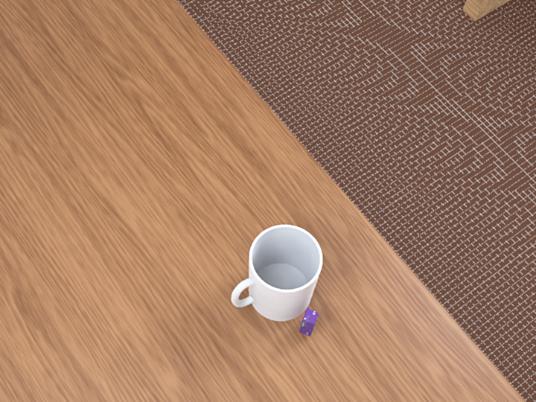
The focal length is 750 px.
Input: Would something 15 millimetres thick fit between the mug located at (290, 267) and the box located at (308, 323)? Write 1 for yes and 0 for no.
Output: 0
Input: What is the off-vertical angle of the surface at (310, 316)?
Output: 90 deg
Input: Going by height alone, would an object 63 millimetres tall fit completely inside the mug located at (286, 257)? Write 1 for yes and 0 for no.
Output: 1
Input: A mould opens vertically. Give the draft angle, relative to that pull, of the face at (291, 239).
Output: 1 deg
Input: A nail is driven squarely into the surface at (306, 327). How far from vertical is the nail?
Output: 90 deg
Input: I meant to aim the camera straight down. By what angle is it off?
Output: 28 deg
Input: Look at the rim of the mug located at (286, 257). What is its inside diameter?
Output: 91 millimetres
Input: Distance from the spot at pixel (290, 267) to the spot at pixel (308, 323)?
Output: 114 millimetres
